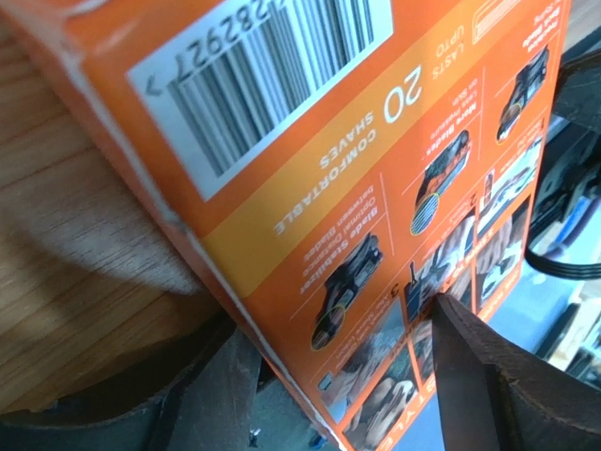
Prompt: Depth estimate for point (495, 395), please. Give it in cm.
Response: 8.3 cm

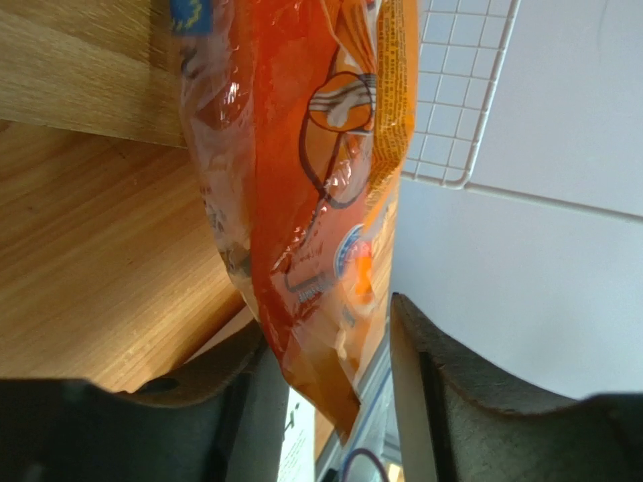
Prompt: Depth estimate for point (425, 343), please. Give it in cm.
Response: 9.5 cm

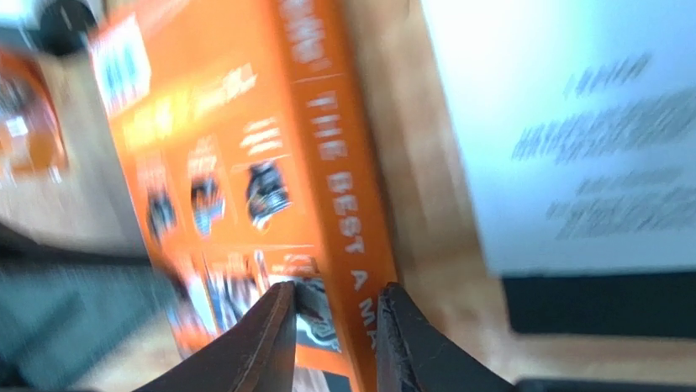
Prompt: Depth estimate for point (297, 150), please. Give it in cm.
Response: 13.3 cm

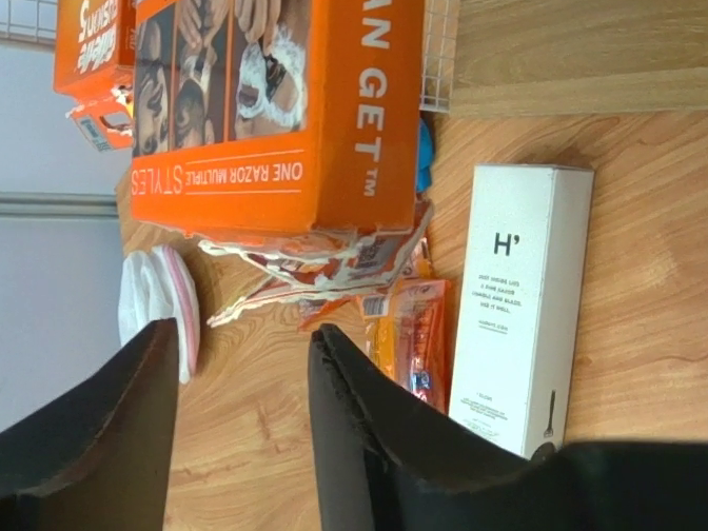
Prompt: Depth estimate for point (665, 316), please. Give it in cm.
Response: 37.2 cm

